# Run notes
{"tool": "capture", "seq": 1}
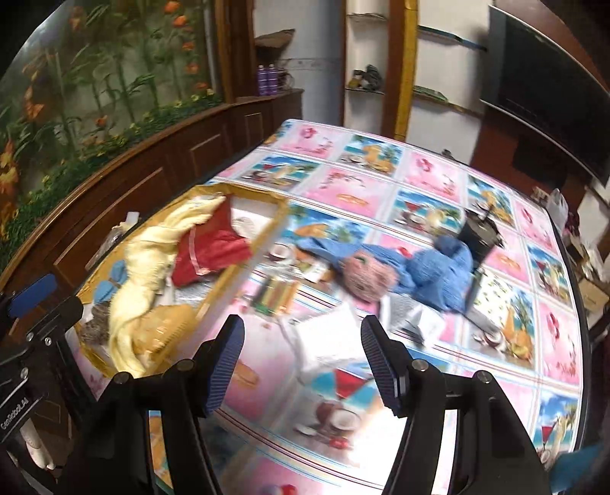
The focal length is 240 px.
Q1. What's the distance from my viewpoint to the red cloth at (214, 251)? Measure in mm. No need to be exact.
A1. Around 210 millimeters

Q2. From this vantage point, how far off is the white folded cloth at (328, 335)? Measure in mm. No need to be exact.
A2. Around 208 millimeters

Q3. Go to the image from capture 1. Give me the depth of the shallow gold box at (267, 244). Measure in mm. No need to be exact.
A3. Around 275 millimeters

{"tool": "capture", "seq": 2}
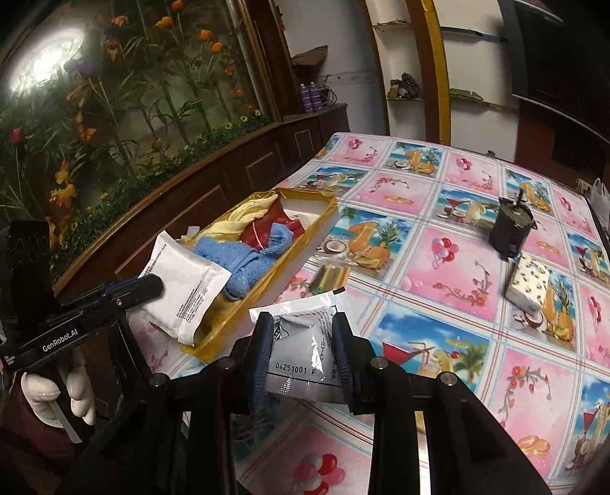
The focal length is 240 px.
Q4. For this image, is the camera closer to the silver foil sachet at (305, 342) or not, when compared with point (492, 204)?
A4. Yes

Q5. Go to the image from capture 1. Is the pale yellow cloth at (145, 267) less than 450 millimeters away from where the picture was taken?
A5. Yes

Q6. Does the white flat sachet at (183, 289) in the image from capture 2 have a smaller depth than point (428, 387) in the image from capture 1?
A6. No

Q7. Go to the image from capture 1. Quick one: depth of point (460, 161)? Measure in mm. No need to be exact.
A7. Around 1219 millimeters

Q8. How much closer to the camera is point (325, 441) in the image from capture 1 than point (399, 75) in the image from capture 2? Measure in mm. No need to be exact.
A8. 911 millimeters

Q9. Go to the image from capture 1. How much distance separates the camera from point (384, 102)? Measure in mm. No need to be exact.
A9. Around 1150 millimeters

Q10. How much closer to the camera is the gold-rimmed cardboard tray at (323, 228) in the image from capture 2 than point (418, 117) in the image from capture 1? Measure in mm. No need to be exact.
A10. 840 millimeters

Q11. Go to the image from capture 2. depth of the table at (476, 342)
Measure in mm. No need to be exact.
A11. Around 178 millimeters

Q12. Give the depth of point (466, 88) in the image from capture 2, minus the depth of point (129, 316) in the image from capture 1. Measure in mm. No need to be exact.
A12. 695 millimeters

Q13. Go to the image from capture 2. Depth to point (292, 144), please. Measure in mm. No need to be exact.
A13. Around 1390 millimeters

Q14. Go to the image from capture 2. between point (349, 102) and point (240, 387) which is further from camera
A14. Point (349, 102)

